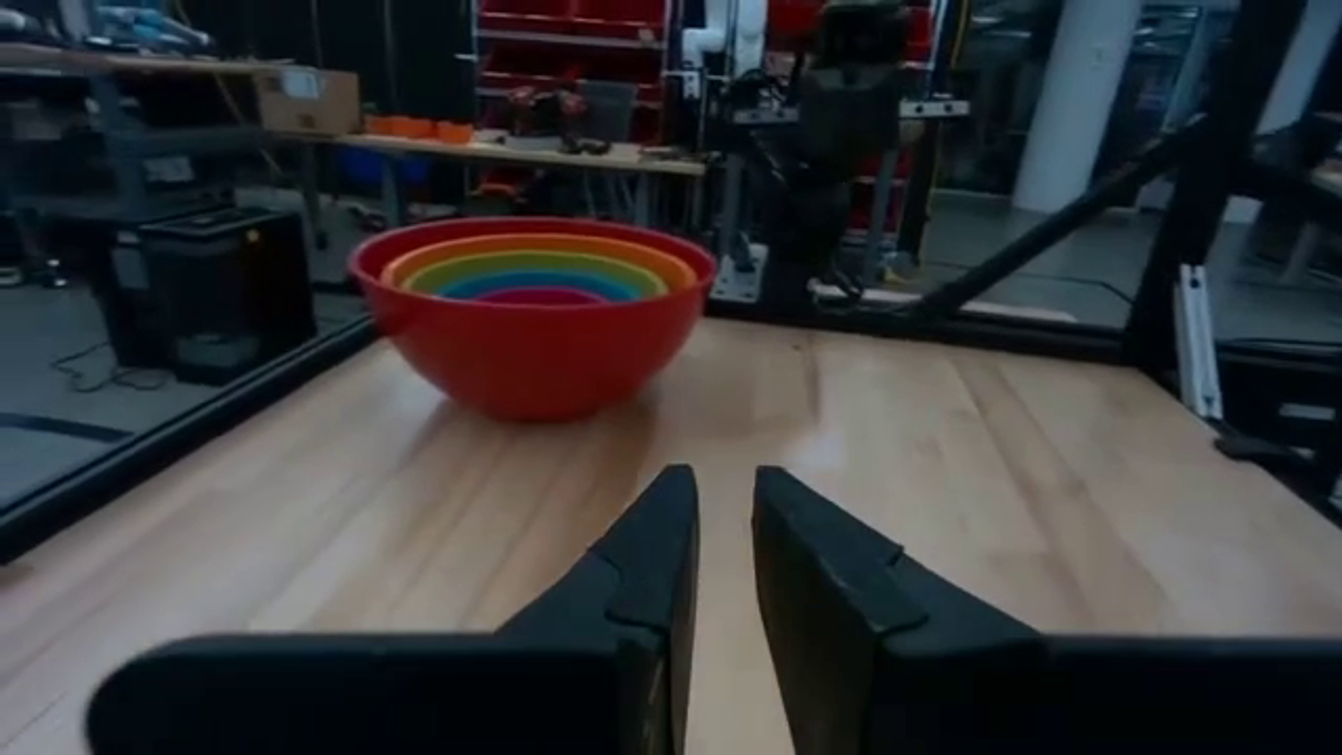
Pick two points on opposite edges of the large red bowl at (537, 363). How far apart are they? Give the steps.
Actual size ≈ 20.6 cm
Opposite edges: (376, 319), (697, 319)
Size in the image = 697 - 376 = 321 px
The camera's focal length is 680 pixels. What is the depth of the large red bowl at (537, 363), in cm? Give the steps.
Distance from the camera = focal length · actual size / size in the image = 680 · 20.6 / 321 = 43.6 cm
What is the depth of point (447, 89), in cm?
410.9
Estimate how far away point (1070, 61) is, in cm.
440.0
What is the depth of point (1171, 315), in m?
0.644
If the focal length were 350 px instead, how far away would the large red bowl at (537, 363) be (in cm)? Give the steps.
Distance from the camera = focal length · actual size / size in the image = 350 · 20.6 / 321 = 22.5 cm
